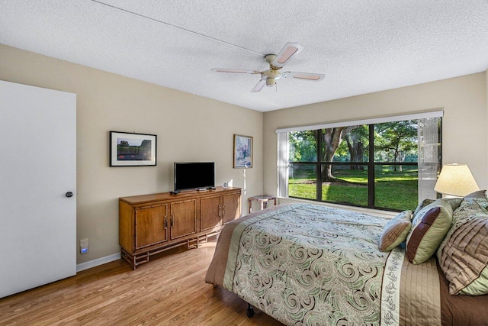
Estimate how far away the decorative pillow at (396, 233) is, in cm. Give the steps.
Opposite edges: (404, 210), (387, 251)
True size ≈ 32.8 cm
Size in pixels = √((404 - 387)² + (251 - 210)²) = 44 px
Focal length ≈ 220 px
Distance = focal length × true size / size in pixels = 220 × 32.8 / 44 = 164.0 cm
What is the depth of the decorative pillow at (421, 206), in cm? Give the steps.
Opposite edges: (413, 215), (435, 199)
True size ≈ 25.2 cm
Size in pixels = √((435 - 413)² + (215 - 199)²) = 27 px
Distance = focal length × true size / size in pixels = 220 × 25.2 / 27 = 205.3 cm
